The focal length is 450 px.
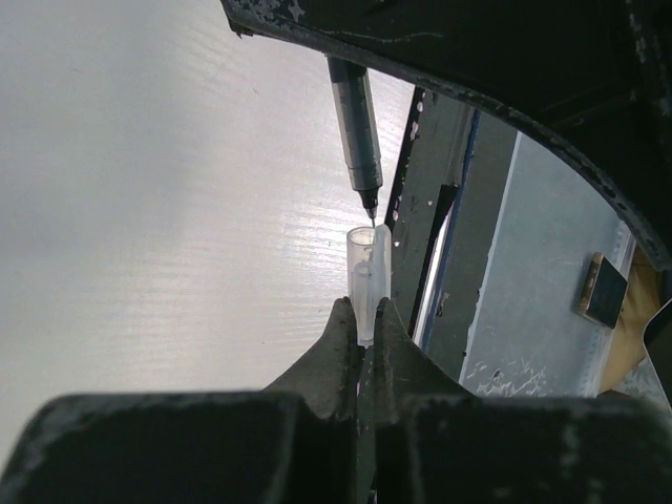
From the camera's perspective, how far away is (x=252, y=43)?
192mm

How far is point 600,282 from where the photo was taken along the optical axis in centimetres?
52.7

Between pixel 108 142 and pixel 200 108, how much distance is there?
0.121 ft

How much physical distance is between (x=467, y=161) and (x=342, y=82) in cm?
21.6

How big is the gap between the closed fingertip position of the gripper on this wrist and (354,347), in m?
0.048

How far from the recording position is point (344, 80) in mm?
114

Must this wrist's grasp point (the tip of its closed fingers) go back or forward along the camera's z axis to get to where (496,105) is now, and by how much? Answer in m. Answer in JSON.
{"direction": "back", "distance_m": 0.056}

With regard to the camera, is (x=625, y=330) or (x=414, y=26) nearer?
(x=414, y=26)

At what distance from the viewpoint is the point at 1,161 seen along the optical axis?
147 mm

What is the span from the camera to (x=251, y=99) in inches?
7.77

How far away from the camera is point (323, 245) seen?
241 mm

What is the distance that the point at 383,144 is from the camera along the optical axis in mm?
256

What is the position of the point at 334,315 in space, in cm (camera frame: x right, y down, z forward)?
(0.0, 1.8, 12.7)

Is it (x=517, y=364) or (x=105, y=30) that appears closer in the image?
(x=105, y=30)

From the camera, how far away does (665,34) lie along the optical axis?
0.231ft

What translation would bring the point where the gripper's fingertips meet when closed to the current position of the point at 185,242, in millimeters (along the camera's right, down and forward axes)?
(-72, -22, 42)

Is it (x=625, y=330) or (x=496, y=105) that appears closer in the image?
(x=496, y=105)

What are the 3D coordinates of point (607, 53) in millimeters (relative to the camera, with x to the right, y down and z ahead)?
(52, -38, 81)

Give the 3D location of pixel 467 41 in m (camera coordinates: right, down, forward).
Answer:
(0.027, -0.044, 0.091)

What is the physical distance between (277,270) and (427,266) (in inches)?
4.77

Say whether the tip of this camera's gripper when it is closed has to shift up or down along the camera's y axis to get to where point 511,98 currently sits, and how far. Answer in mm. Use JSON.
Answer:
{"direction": "up", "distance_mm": 50}

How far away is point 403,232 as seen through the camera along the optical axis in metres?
0.281

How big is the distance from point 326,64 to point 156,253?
118 mm

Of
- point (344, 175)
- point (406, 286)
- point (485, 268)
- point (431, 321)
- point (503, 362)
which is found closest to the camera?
point (344, 175)

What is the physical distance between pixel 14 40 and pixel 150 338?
111 mm

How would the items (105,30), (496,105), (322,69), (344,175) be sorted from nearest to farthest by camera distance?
(496,105), (105,30), (322,69), (344,175)

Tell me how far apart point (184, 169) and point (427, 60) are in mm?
120
